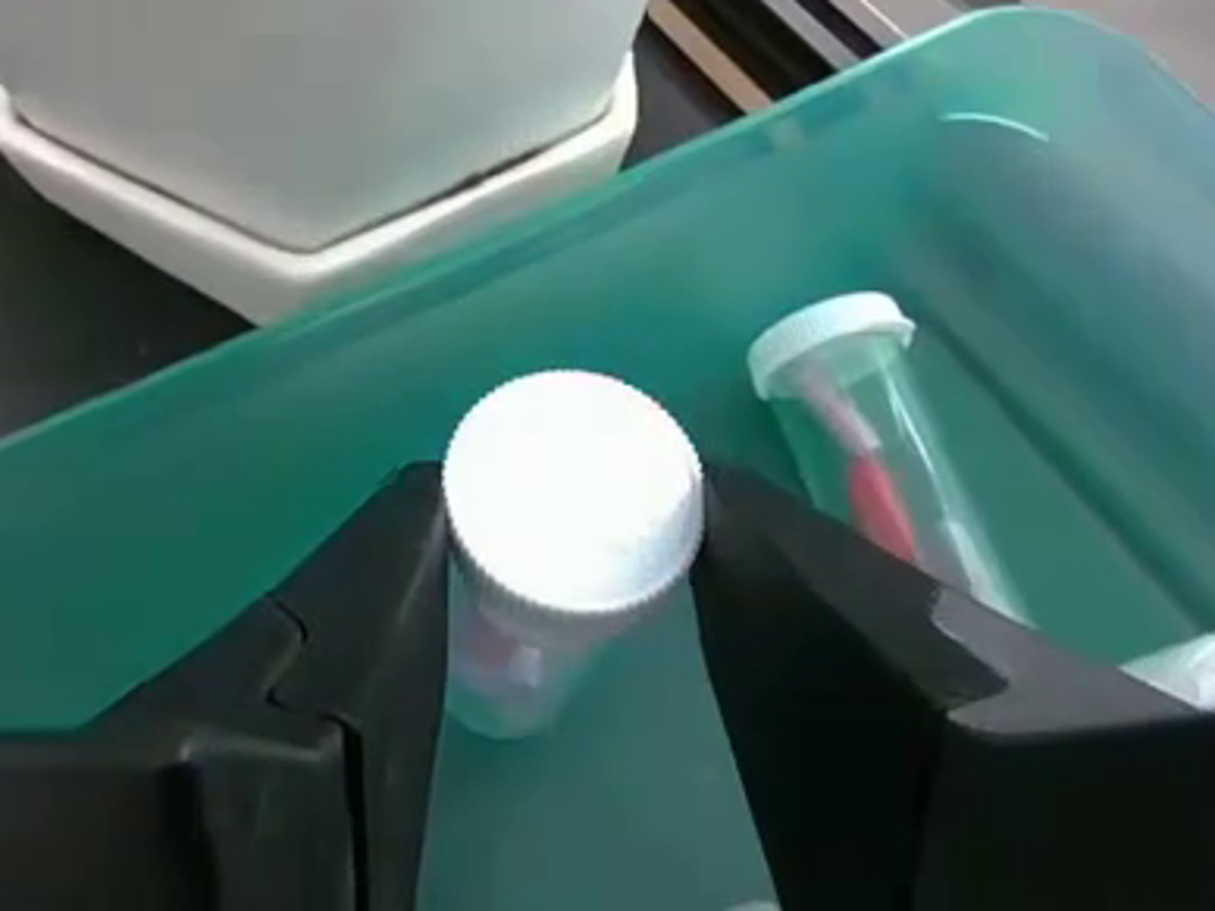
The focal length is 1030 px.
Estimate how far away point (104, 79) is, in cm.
14.6
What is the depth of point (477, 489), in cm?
9.7
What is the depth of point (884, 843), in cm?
6.6
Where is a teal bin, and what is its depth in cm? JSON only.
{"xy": [1182, 361], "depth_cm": 14.8}
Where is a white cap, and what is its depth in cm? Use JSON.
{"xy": [571, 468], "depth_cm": 9.8}
